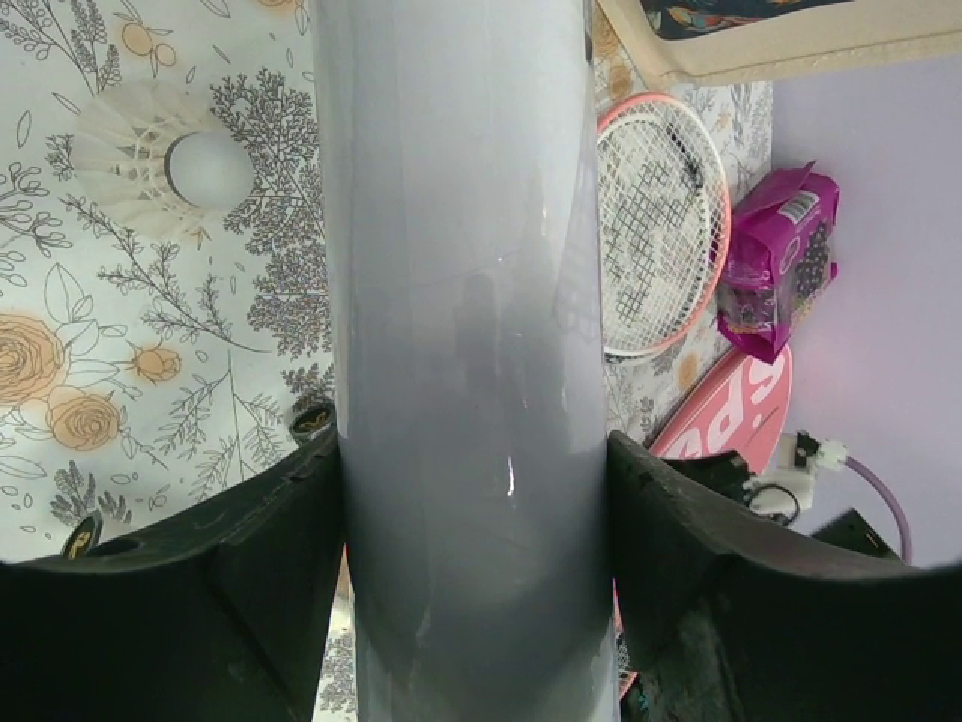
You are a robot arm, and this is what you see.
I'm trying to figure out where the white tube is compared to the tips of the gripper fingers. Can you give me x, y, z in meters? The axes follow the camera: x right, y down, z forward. (-0.003, -0.065, -0.046)
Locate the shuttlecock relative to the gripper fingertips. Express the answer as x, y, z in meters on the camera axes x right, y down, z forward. (-0.140, -0.107, 0.106)
